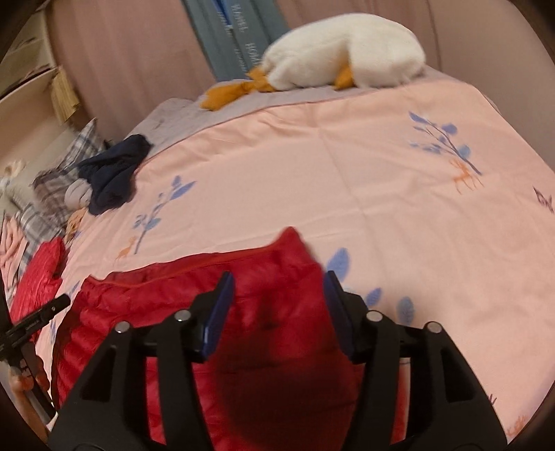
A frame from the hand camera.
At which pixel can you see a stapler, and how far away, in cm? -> stapler not visible
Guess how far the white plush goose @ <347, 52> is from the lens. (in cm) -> 38.1
